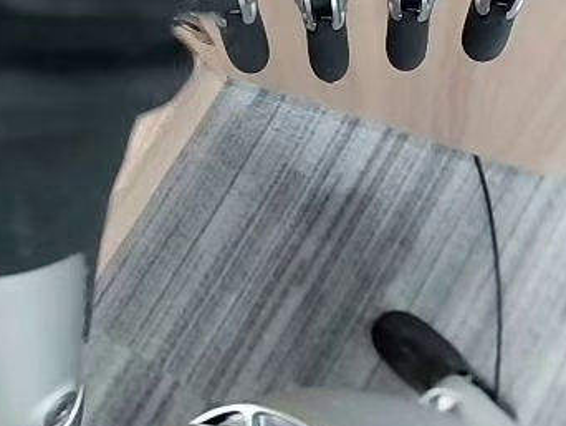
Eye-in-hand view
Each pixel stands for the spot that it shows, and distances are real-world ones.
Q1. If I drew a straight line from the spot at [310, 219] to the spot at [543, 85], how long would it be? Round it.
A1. approximately 32 cm

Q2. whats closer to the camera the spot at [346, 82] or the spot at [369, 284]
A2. the spot at [346, 82]

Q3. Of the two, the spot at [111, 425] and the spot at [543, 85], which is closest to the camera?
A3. the spot at [543, 85]

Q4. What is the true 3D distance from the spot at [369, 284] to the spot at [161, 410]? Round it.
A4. approximately 29 cm

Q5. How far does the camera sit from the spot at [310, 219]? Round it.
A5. approximately 64 cm

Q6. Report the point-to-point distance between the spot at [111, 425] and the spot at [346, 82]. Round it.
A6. approximately 48 cm

